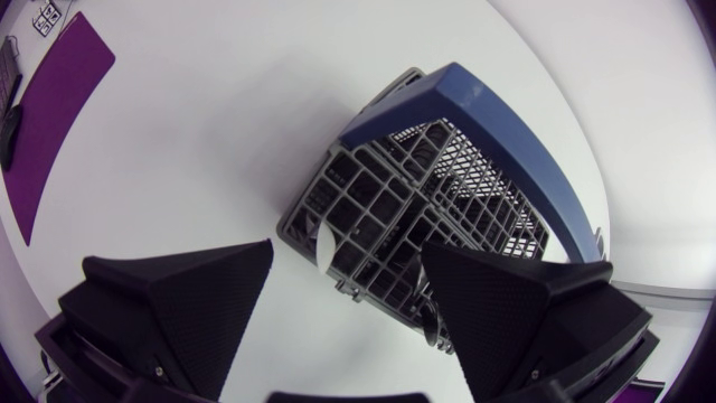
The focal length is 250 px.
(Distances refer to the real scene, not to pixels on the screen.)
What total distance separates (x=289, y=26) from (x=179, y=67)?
5.65 inches

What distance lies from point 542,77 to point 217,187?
2.058 ft

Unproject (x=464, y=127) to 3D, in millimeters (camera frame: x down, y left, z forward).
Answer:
(-16, -34, 68)

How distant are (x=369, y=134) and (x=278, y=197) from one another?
0.16m

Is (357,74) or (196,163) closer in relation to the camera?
(196,163)

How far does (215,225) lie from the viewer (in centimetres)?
23.1

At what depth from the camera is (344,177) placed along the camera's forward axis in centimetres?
14.5

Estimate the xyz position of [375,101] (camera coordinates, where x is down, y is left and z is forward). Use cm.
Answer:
(-5.1, -1.7, 15.3)

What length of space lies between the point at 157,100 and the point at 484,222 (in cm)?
35.1

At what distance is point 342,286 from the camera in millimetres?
138

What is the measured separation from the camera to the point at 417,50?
30.9 cm

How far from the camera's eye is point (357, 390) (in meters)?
0.25

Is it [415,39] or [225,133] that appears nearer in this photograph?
[225,133]

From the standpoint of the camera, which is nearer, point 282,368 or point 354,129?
point 354,129

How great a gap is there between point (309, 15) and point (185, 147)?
0.726 ft

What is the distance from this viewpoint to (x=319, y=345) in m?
0.25

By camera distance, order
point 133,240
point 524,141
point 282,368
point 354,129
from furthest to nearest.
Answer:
1. point 282,368
2. point 133,240
3. point 354,129
4. point 524,141

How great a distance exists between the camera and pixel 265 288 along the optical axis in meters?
0.24

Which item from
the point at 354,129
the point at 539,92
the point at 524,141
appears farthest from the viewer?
the point at 539,92

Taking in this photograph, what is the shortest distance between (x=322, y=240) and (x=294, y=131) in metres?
0.16

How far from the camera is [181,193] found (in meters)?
0.22

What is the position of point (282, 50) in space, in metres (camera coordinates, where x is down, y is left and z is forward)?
(-0.154, 0.076, 0.261)

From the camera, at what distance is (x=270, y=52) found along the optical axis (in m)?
0.26
